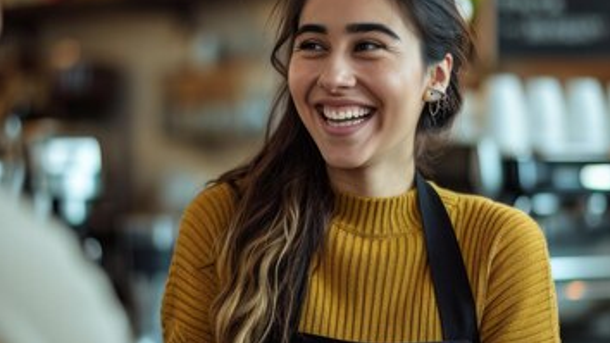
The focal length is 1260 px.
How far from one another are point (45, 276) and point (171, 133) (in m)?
5.50

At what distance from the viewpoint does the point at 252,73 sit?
5523 millimetres

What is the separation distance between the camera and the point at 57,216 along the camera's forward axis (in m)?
3.58

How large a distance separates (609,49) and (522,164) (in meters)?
2.09

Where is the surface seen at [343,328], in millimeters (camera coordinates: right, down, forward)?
(51, 207, 1668)

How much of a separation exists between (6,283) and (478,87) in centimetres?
428

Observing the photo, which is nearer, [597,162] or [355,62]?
[355,62]

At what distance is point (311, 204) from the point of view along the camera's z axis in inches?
68.7

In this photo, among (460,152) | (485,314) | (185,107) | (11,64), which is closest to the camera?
(485,314)

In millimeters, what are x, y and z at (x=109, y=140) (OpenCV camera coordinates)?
(-1044, -165, 6740)

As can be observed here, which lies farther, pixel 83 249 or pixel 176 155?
pixel 176 155

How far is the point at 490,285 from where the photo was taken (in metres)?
1.66

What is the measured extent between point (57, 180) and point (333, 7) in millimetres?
3132

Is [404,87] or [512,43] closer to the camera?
[404,87]

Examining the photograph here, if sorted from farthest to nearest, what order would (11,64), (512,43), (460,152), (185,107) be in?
1. (11,64)
2. (185,107)
3. (512,43)
4. (460,152)

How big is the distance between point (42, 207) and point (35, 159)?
0.28 m

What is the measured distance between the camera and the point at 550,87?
347cm

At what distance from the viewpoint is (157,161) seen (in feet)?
21.1

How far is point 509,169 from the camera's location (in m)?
3.03

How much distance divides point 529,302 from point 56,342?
100 cm

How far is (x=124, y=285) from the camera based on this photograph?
389cm

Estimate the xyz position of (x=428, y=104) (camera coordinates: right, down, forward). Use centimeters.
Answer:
(18, -10, 185)

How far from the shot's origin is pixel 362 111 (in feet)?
5.55
